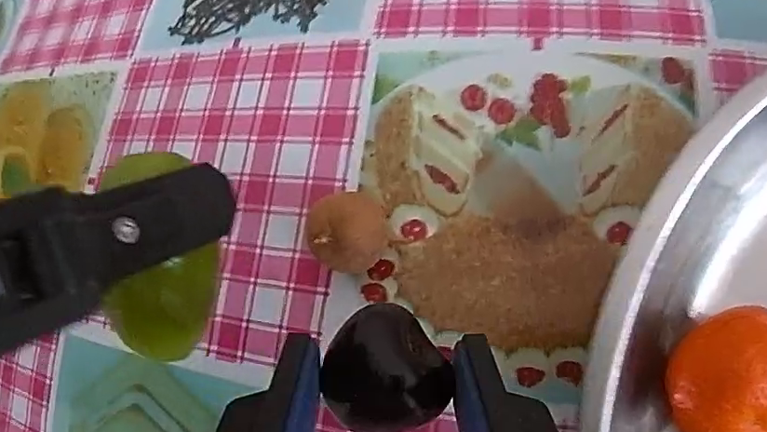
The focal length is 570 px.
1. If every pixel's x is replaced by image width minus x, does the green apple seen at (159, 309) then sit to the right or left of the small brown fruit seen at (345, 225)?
Right.
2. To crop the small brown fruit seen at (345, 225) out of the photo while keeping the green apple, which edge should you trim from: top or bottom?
Top.
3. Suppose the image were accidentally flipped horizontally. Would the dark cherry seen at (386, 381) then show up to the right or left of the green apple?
Left.
